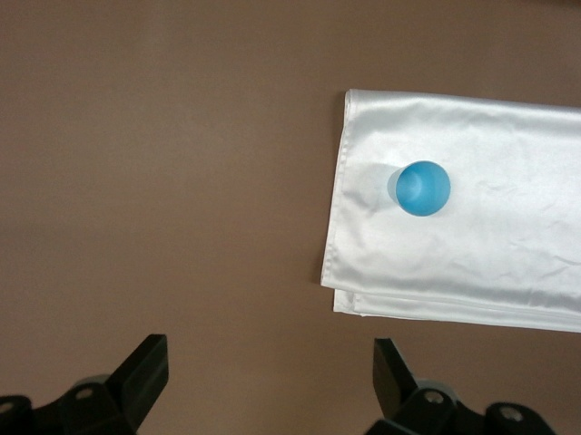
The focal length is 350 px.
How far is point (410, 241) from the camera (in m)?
0.565
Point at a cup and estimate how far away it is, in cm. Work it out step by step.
Location: (418, 186)
Opposite edges: (396, 201), (447, 176)
Size in pixels = √((447 - 396)² + (201 - 176)²) = 57 px
Actual size ≈ 7.4 cm
Distance from the camera = focal length × actual size / size in pixels = 350 × 7.4 / 57 = 45.4 cm
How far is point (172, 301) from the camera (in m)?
0.587
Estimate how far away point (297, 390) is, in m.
0.606
